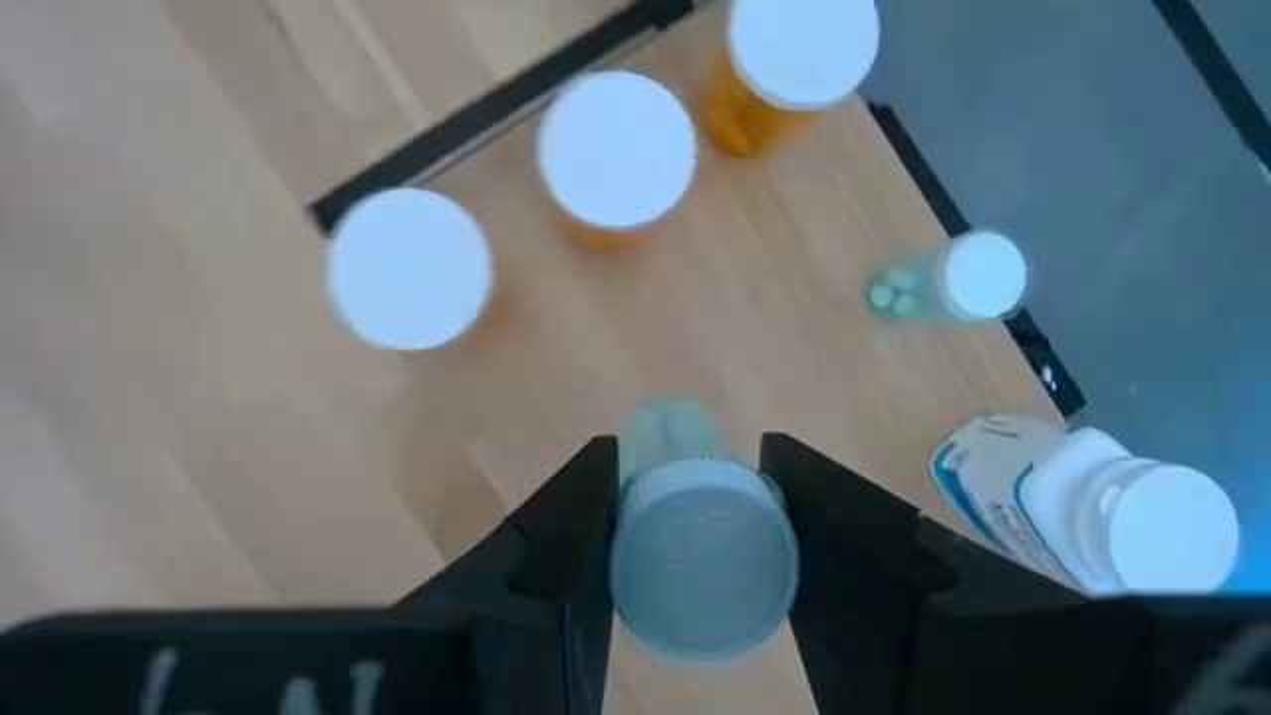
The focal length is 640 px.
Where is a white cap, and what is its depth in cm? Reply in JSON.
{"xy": [408, 257], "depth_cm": 17.8}
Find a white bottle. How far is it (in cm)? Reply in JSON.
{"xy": [1115, 519], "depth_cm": 18.1}
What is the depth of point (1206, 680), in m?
0.035
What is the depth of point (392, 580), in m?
0.385
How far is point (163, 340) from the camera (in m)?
0.376
